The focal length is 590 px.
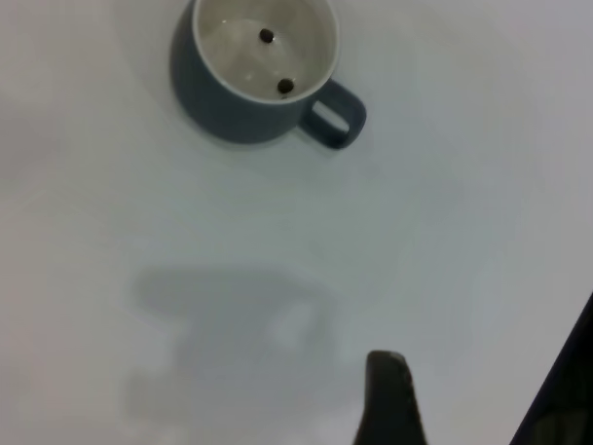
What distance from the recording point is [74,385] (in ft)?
1.171

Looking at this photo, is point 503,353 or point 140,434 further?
point 503,353

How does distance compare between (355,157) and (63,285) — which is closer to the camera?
(63,285)

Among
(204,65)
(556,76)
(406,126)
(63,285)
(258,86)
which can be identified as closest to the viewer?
(204,65)

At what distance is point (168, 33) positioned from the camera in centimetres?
39.3

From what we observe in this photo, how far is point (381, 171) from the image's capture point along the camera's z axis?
42.4 cm

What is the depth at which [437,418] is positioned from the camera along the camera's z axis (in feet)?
1.377

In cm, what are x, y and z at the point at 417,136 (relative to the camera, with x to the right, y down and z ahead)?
(8.8, -6.2, 43.4)

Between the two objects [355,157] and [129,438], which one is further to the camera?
[355,157]

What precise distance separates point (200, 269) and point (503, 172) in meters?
0.239

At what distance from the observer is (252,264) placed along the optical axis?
39.3cm

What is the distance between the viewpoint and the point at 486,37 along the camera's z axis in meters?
0.457

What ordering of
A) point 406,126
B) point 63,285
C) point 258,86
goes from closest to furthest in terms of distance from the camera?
point 63,285, point 258,86, point 406,126

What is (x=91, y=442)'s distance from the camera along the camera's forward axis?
35.6 cm

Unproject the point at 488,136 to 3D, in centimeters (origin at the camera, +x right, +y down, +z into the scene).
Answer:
(14.4, -6.4, 45.0)

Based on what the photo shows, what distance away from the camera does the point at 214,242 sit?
0.388 meters

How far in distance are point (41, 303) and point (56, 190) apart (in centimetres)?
6.9

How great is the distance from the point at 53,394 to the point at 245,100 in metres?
0.208

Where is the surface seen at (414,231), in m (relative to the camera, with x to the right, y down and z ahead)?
(0.085, 0.006, 0.427)

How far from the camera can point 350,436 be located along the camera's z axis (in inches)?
15.79

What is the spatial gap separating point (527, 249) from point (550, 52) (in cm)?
15.7

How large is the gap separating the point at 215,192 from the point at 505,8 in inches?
10.57

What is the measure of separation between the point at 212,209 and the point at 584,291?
29.3 centimetres
